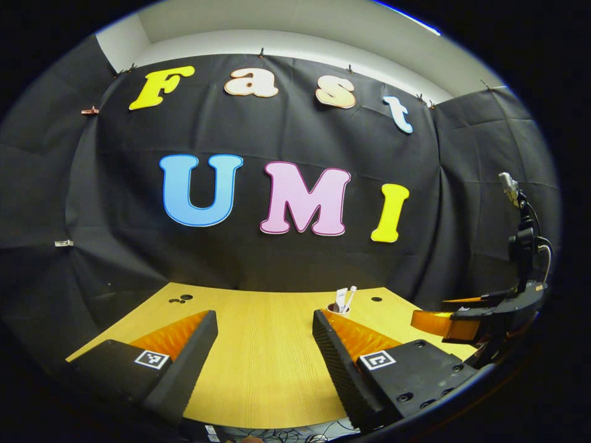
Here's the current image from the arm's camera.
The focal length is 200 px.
### Pixel [356, 96] — depth, in m?
It's about 0.772 meters away.

### How far away does pixel [377, 109] sit from the point where this was shot, in m?
It's about 0.795 meters away.

### At what distance from the camera does pixel [357, 195] appear, in m?
About 0.818 meters.

### What's the z-distance of pixel [381, 211] from the camera, in m?
0.850 meters from the camera.

### Tell me the distance between the camera and pixel [261, 184]. Answer in m.
About 0.737 meters.

### From where this photo was taken, how far away is pixel [237, 257], in m?
The camera is 0.763 meters from pixel [237, 257].

